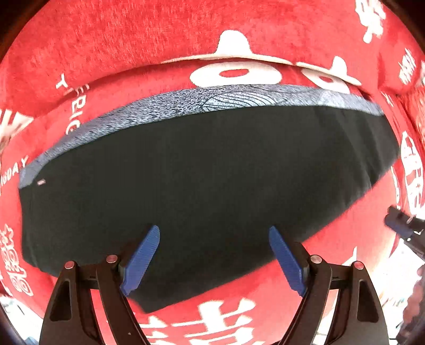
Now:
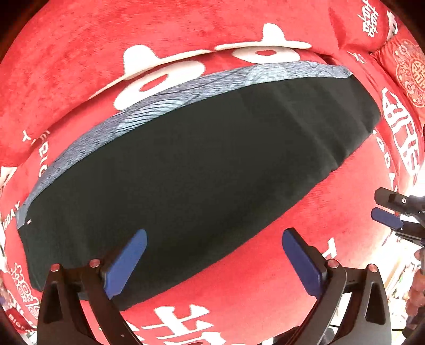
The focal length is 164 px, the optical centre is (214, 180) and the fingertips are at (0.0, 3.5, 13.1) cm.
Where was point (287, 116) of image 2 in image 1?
[345, 139]
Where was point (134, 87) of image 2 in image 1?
[213, 69]
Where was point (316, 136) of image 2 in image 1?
[361, 160]
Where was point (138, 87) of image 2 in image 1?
[218, 71]
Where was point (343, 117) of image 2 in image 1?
[375, 148]
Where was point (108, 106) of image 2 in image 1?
[181, 79]
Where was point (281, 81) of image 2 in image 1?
[340, 109]
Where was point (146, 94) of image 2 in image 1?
[229, 80]
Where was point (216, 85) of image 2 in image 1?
[299, 97]
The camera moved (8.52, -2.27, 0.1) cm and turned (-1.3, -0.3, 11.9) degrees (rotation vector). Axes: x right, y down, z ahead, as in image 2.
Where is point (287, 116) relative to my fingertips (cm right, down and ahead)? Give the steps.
In image 1: (345, 139)
Lens distortion: too large to triangulate
Depth by eye ≈ 17.0 cm
Right of the camera ≈ 8.7 cm
Down from the camera ≈ -7.5 cm
From the fingertips = (right, down, depth) - fingertips = (8.7, -7.5, 17.0) - (0.0, 3.5, 13.1) = (8.7, -11.0, 3.9) cm
Is that point where the fingertips would close? no
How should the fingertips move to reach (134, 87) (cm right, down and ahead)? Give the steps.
In image 1: (213, 69)
Lens distortion: too large to triangulate
Depth by eye ≈ 19.1 cm
Right of the camera ≈ -11.7 cm
Down from the camera ≈ -13.7 cm
From the fingertips = (right, down, depth) - fingertips = (-11.7, -13.7, 19.1) - (0.0, 3.5, 13.1) = (-11.7, -17.2, 6.0) cm
Is that point where the fingertips would close? no
